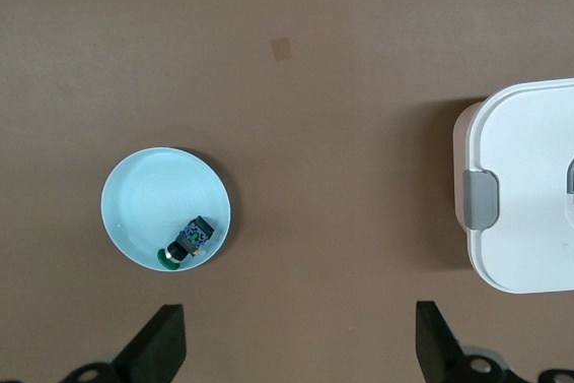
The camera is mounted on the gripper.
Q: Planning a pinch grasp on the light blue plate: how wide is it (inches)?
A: 7.4 inches
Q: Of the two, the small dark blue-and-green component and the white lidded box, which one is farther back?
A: the small dark blue-and-green component
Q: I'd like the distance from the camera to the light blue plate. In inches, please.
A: 22.6 inches
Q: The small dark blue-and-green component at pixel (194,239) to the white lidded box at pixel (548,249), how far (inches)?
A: 17.8 inches
